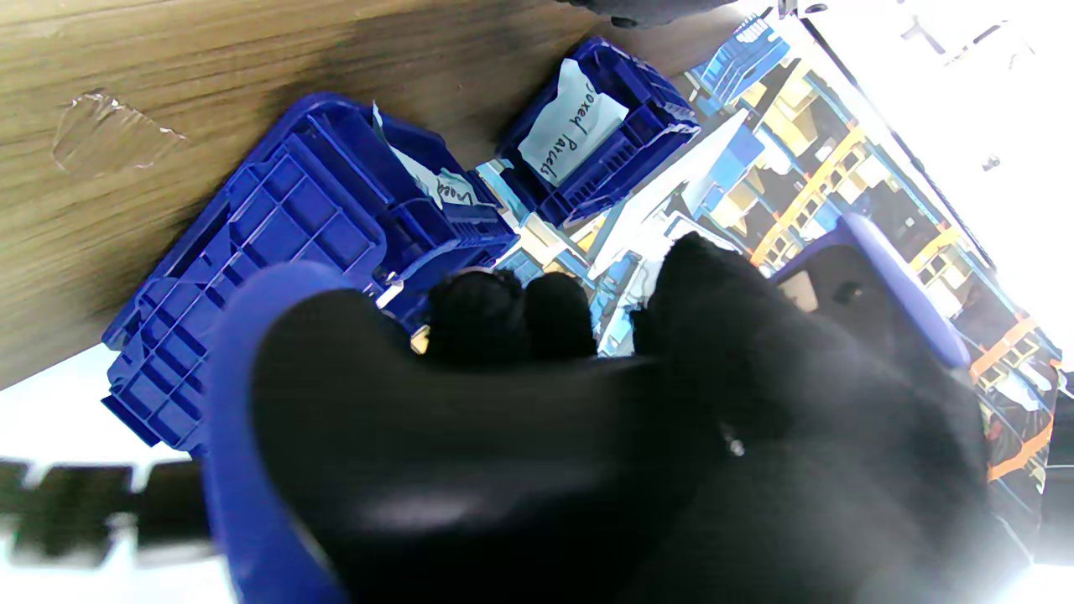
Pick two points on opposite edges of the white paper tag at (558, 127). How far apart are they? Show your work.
Actual span ≈ 12.0 cm
Endpoints: (527, 161), (594, 90)
Span in pixels = √((594 - 527)² + (161 - 90)²) = 98 px
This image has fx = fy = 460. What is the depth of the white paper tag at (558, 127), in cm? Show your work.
Distance = focal length · actual span / span in pixels = 460 · 12.0 / 98 = 56.3 cm
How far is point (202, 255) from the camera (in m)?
0.294
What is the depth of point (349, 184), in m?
0.280
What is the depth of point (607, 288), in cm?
74.3
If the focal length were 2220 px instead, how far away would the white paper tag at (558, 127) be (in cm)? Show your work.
Distance = focal length · actual span / span in pixels = 2220 · 12.0 / 98 = 271.8 cm
